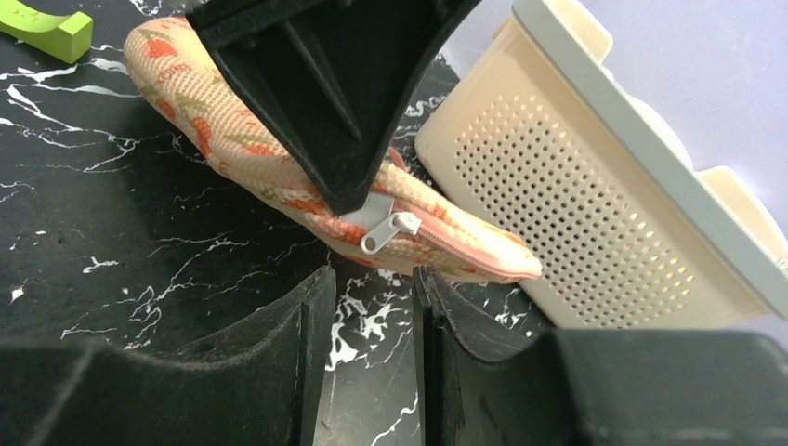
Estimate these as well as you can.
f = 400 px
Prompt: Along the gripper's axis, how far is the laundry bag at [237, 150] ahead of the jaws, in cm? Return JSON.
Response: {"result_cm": 6.2}

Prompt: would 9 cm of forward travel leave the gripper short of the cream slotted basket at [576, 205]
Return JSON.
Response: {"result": true}

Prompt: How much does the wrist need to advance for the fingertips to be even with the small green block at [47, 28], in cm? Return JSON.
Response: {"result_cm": 17.8}

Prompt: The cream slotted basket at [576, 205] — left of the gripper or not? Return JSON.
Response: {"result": false}

